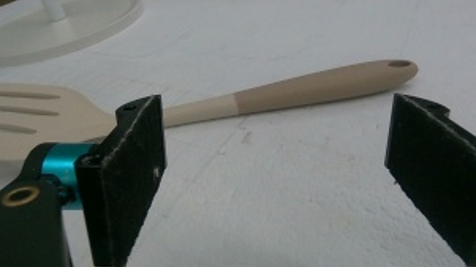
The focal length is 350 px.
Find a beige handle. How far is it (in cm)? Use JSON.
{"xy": [359, 79], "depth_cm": 21.0}
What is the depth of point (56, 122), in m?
0.211
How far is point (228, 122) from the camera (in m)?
0.219
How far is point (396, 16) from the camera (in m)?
0.311
